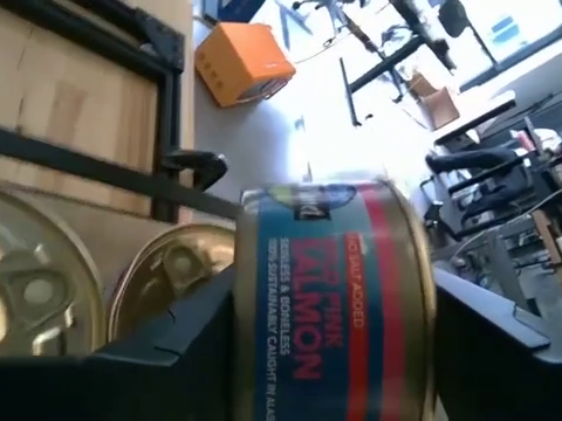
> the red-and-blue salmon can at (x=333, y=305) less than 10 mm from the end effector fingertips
No
